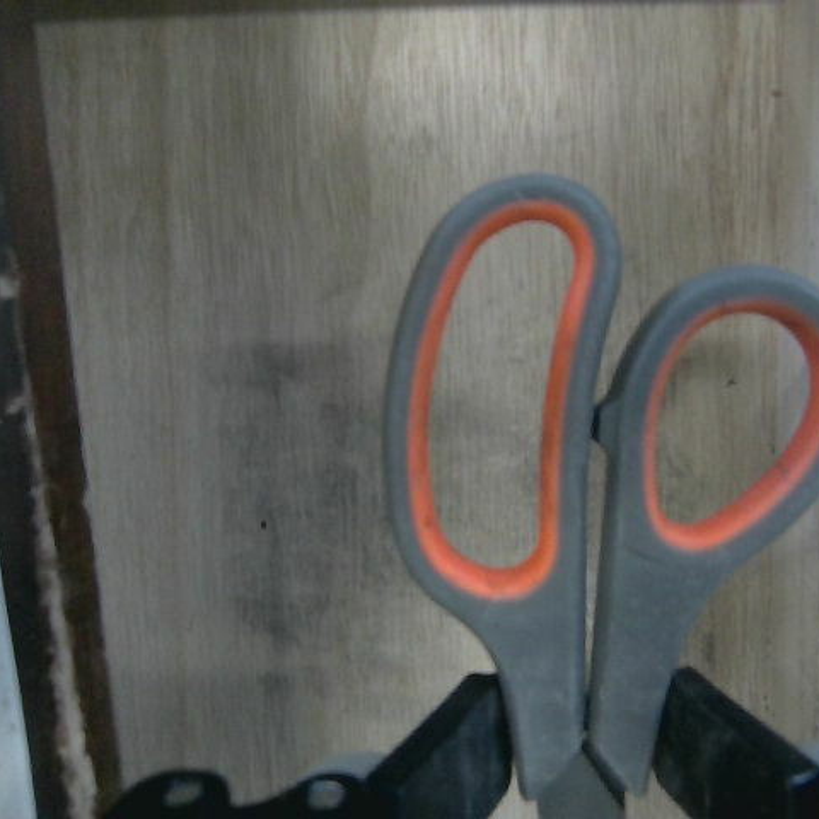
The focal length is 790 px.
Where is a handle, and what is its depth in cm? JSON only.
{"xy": [512, 604], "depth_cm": 13.3}
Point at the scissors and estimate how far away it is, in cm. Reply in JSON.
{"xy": [577, 729], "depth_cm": 13.9}
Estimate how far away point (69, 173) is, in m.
0.20
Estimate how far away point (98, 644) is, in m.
0.14
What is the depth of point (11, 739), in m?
0.13
